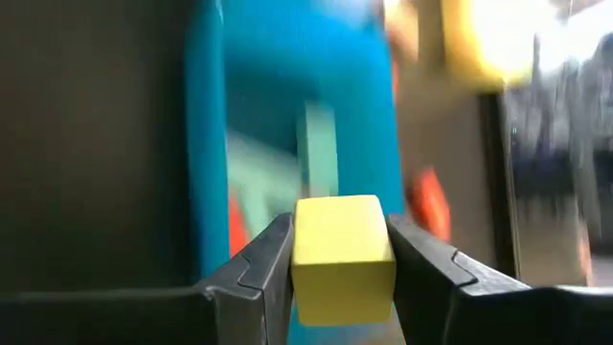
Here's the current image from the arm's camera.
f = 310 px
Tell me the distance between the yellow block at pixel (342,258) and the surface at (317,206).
23 millimeters
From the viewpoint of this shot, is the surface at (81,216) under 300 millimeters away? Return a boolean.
true
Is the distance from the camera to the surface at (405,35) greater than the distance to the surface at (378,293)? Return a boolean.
true
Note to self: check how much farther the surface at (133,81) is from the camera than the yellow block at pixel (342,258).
94 millimeters
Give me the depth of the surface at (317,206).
101 millimeters
